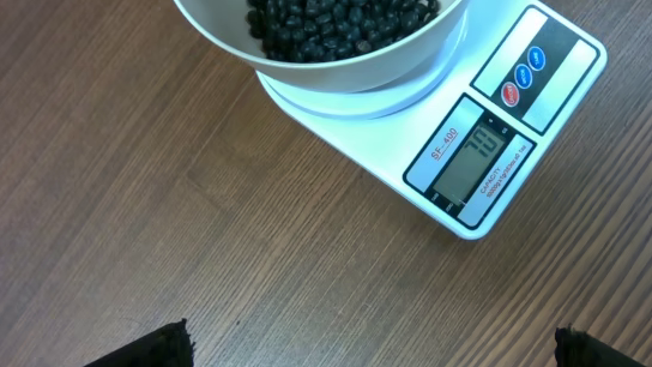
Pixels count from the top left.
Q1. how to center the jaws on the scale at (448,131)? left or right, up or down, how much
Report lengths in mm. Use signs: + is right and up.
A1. +41, +10

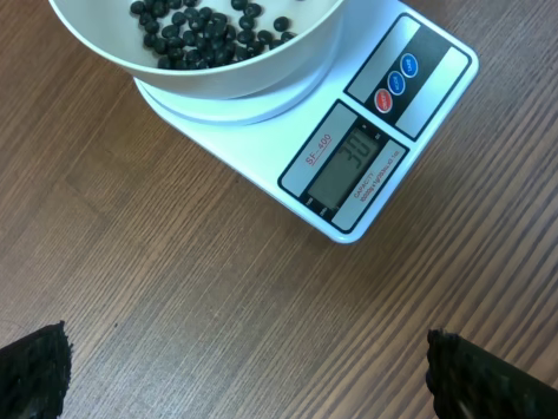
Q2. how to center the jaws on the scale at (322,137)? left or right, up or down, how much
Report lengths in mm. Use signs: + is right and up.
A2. +41, +9

